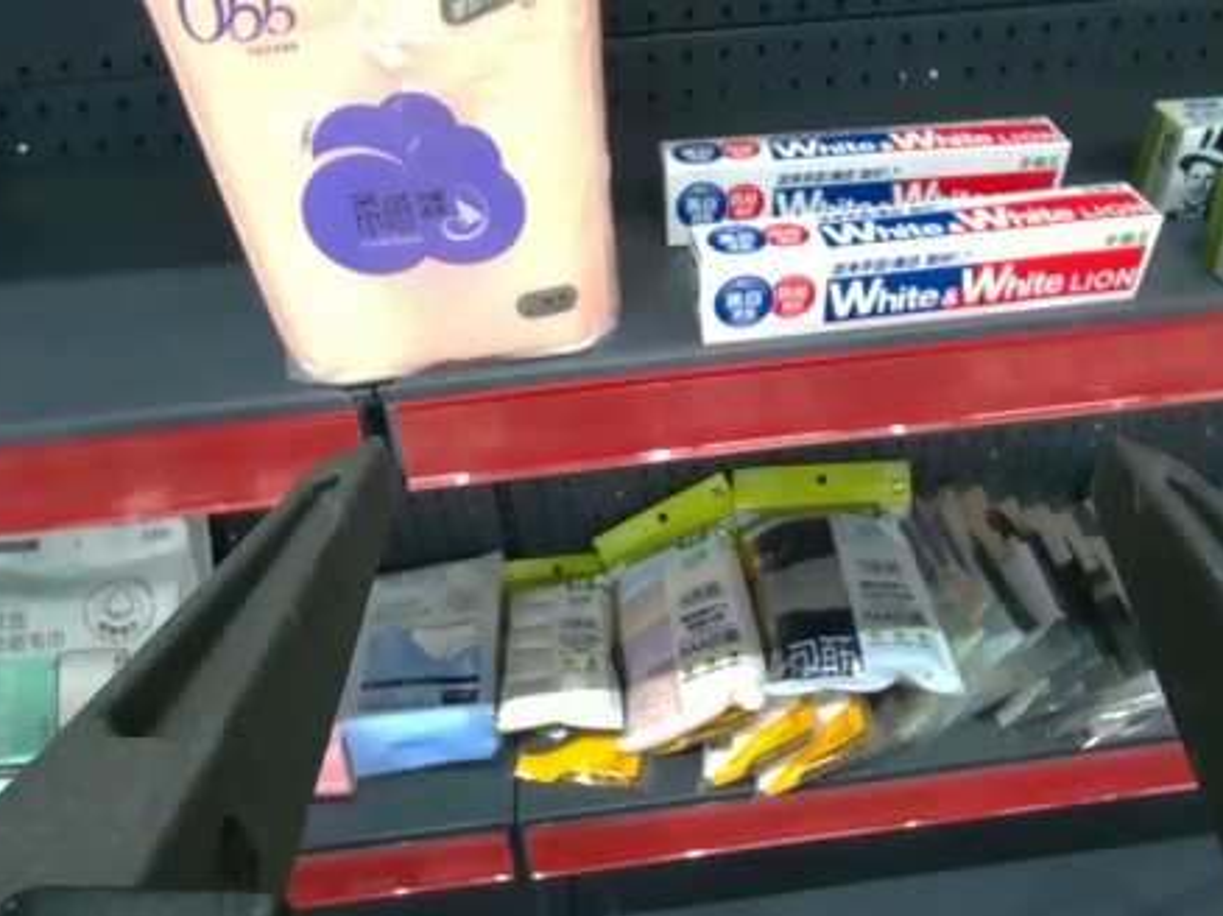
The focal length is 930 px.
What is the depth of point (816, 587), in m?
0.710
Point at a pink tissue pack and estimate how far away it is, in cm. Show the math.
Pixel: (395, 113)
Edge pixels: (223, 193), (608, 167)
Size in pixels = sqrt((608 - 223)^2 + (193 - 167)^2) = 386 px
True size: about 15.0 cm
Depth = focal length * true size / size in pixels = 930 * 15.0 / 386 = 36.1 cm
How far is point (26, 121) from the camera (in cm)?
58.0
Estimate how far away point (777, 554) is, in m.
0.743
